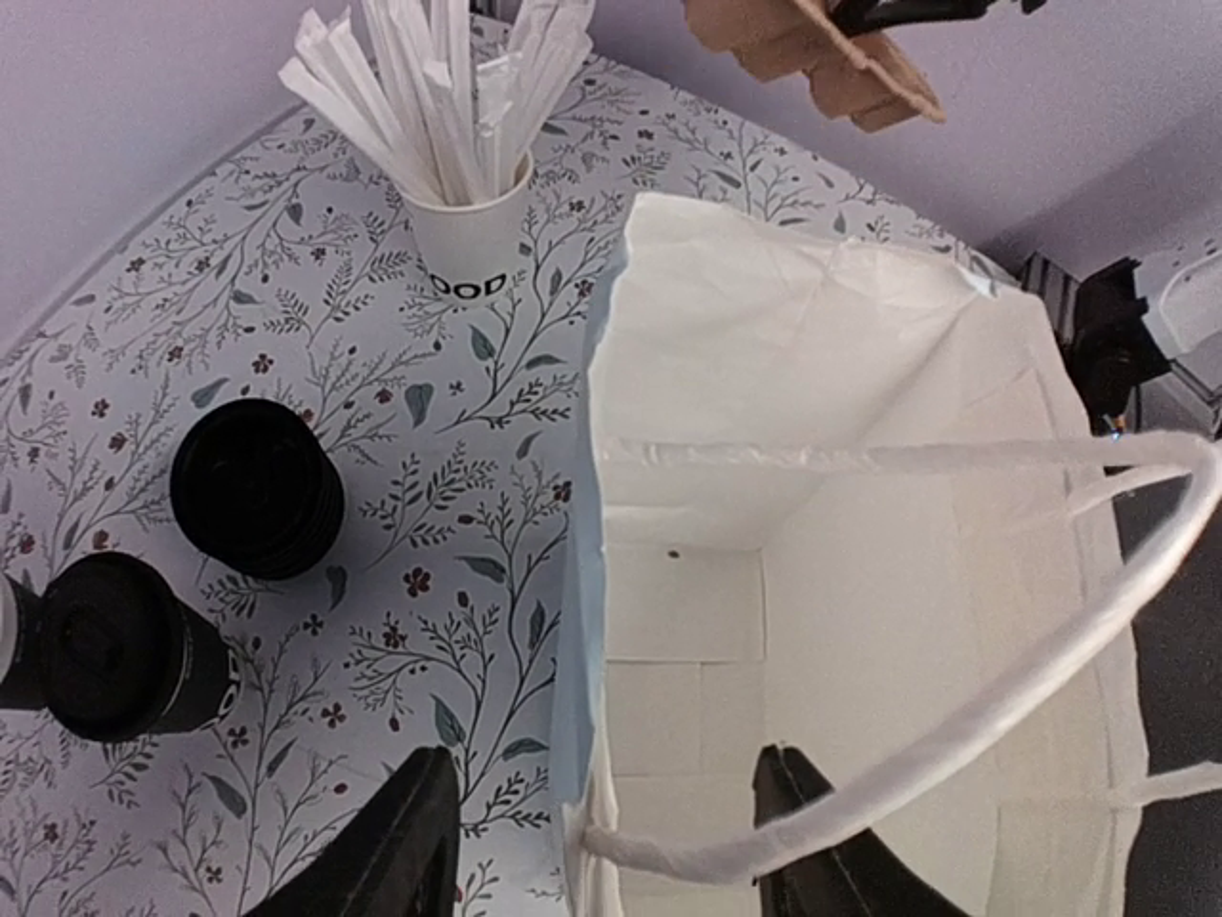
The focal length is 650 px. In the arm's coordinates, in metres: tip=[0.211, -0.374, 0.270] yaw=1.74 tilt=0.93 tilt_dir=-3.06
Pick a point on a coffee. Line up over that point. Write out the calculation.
Coffee: pixel (256, 488)
Spot straight below the gripper: (550, 766)
Offset right in the image ≈ -0.168 m
Offset up in the image ≈ 0.131 m
Image right, in the arm's axes = (cos(yaw), sin(yaw)) = (cos(1.74), sin(1.74)) = (-0.168, 0.986)
Image up, in the arm's axes = (-sin(yaw), cos(yaw)) = (-0.986, -0.168)
Move = offset right × image right + offset up × image up = -0.168 × (-0.168, 0.986) + 0.131 × (-0.986, -0.168) = (-0.101, -0.188) m
Goal = tip + move = (0.211, -0.374) + (-0.101, -0.188) = (0.110, -0.562) m
Distance to move = √((-0.101)² + (-0.188)²) = 0.213 m
Lined up already (within 0.02 m)? 0.213 ≥ 0.02, so no
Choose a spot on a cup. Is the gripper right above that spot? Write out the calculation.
Cup: pixel (134, 667)
Spot straight below the gripper: (550, 766)
Offset right in the image ≈ -0.183 m
Offset up in the image ≈ 0.019 m
Image right, in the arm's axes = (cos(yaw), sin(yaw)) = (cos(1.74), sin(1.74)) = (-0.168, 0.986)
Image up, in the arm's axes = (-sin(yaw), cos(yaw)) = (-0.986, -0.168)
Move = offset right × image right + offset up × image up = -0.183 × (-0.168, 0.986) + 0.019 × (-0.986, -0.168) = (0.012, -0.184) m
Goal = tip + move = (0.211, -0.374) + (0.012, -0.184) = (0.223, -0.558) m
Distance to move = √(0.012² + (-0.184)²) = 0.184 m
Lined up (within 0.02 m)? 0.184 ≥ 0.02, so no
